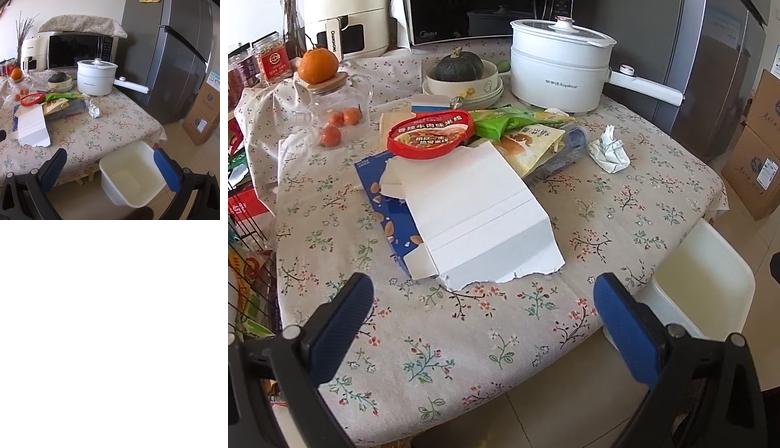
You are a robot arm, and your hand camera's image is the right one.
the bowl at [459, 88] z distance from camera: 43.7 cm.
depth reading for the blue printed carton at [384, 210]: 27.9 cm.
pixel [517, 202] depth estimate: 27.3 cm.
